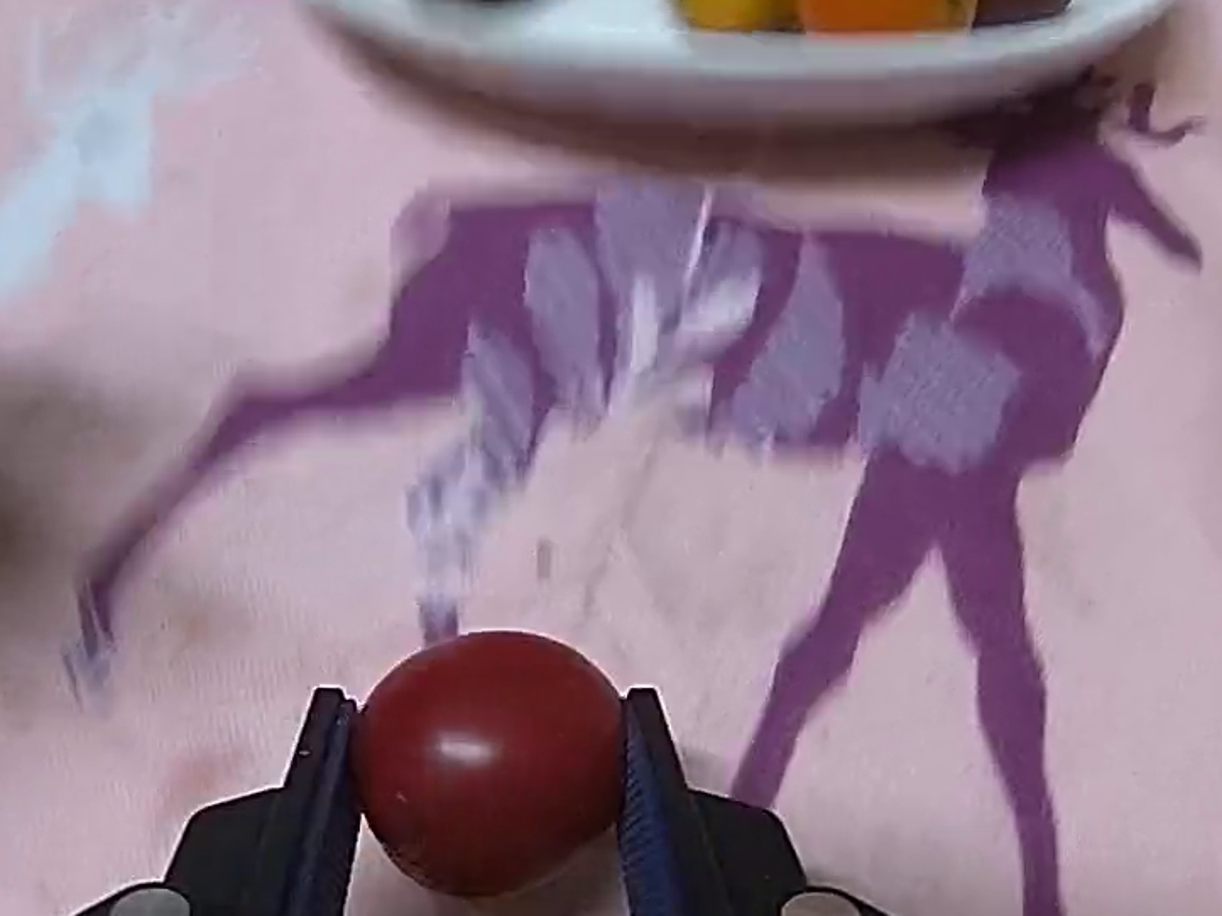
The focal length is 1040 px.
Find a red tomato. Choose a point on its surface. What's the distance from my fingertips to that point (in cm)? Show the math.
Where the fingertips would meet: at (497, 744), depth ≈ 12.9 cm
Red tomato: at (485, 783), depth ≈ 10.6 cm
Ahead = object depth − fingertip depth = 10.6 − 12.9 = -2.3 cm
Right of the fingertips ≈ -0.1 cm
Down from the fingertips ≈ -0.2 cm
Distance = √(ahead² + right² + down²) = √((-2.3)² + (-0.1)² + (-0.2)²) = 2.3 cm
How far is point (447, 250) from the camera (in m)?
0.202
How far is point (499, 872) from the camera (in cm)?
10.7
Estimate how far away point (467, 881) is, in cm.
10.8
